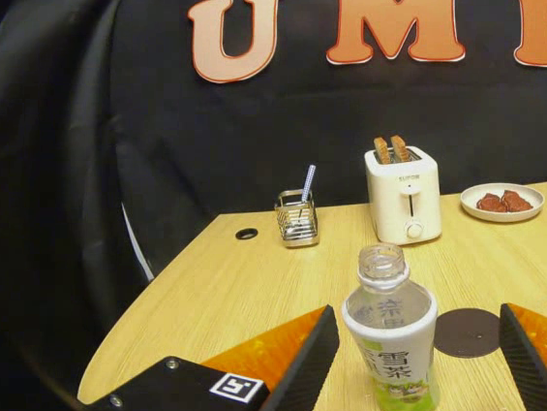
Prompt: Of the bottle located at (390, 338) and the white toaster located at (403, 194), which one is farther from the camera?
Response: the white toaster

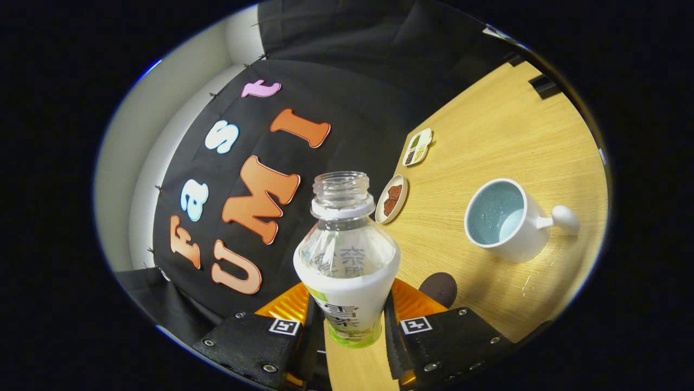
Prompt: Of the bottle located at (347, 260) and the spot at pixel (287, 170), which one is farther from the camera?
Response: the spot at pixel (287, 170)

